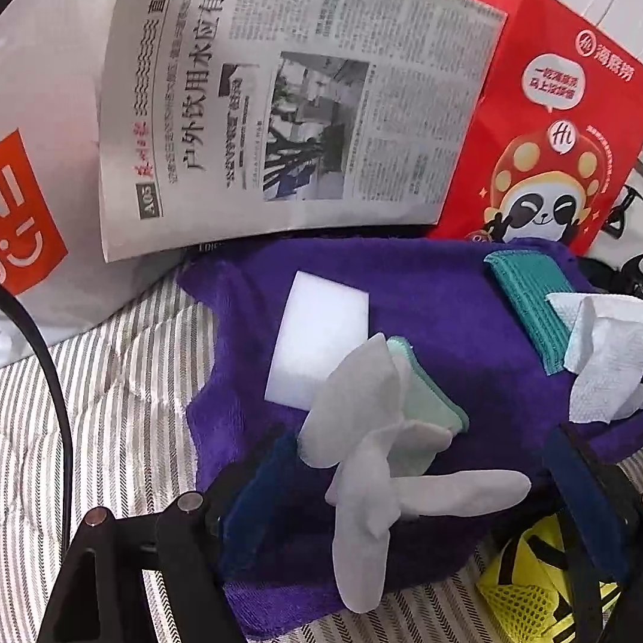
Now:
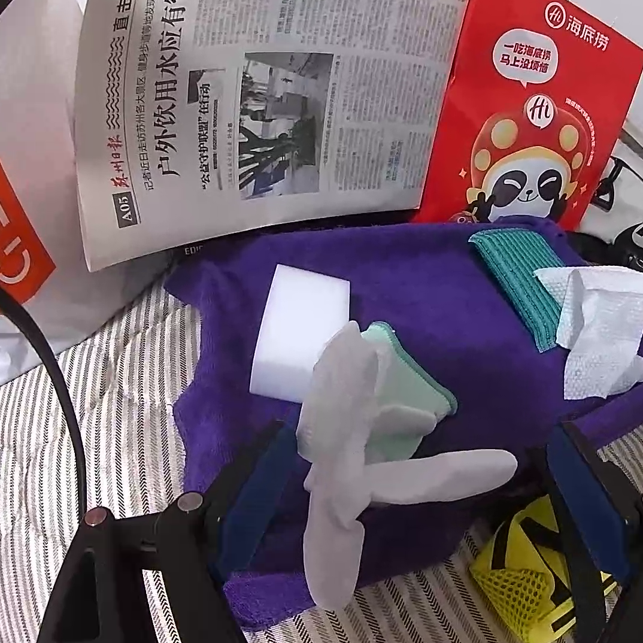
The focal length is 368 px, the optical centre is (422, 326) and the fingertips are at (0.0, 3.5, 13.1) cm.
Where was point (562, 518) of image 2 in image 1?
[566, 530]
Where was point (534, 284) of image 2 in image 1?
[546, 308]
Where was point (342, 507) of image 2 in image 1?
[373, 517]
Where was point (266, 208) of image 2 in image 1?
[289, 212]
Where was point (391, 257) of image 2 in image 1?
[408, 271]
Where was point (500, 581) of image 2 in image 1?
[507, 596]
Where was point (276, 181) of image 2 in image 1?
[301, 185]
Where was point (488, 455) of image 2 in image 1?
[507, 476]
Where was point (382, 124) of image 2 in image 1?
[411, 137]
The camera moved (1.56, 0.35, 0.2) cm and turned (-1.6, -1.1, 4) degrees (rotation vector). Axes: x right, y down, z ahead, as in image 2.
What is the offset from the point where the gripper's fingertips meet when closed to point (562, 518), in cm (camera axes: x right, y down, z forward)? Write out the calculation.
In image 1: (566, 530)
Lens distortion: too large to triangulate
Depth: about 14.2 cm
Right of the camera: about 6.4 cm
Down from the camera: about 8.7 cm
Offset = (right, down, depth) - fingertips = (6.4, 8.7, 14.2) - (0.0, 3.5, 13.1) = (6.4, 5.2, 1.1) cm
Between the fingers? no
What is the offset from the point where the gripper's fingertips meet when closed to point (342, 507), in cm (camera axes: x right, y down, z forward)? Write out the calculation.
In image 1: (373, 517)
Lens distortion: too large to triangulate
Depth: about 11.3 cm
Right of the camera: about -2.7 cm
Down from the camera: about 6.2 cm
Offset = (right, down, depth) - fingertips = (-2.7, 6.2, 11.3) - (0.0, 3.5, 13.1) = (-2.7, 2.7, -1.8) cm
Between the fingers? no
